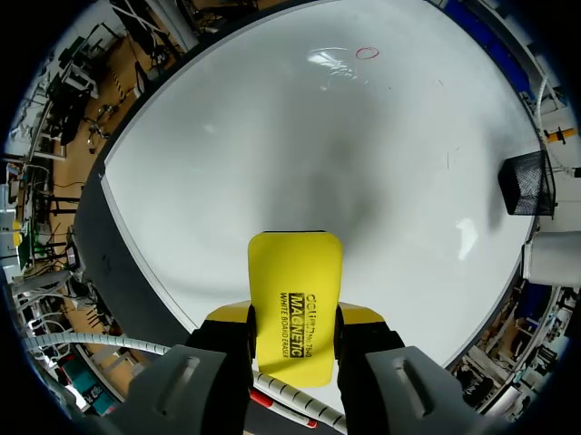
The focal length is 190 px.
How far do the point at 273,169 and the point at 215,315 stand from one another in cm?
12.5

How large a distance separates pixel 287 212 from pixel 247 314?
99 millimetres

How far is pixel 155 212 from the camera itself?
0.545ft

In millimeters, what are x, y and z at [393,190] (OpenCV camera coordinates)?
(91, -29, 160)

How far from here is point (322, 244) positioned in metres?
0.092

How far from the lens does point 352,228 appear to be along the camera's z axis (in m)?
0.162

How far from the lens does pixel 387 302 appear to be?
16.3cm

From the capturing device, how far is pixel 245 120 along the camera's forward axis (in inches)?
6.34

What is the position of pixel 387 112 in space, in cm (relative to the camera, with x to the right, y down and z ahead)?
(9.4, -11.2, 15.7)

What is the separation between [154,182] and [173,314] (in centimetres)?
15.1

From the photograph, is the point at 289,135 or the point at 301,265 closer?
the point at 301,265

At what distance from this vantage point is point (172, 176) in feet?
0.539

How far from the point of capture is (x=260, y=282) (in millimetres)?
90

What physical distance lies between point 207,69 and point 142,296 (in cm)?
29.5

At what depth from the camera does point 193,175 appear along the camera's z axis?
164mm

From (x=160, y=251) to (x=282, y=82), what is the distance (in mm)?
219

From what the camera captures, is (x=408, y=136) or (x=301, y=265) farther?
(x=408, y=136)

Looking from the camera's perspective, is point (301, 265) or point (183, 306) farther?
point (183, 306)

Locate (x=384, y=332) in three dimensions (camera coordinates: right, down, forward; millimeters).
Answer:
(37, 46, 63)

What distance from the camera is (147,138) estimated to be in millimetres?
164
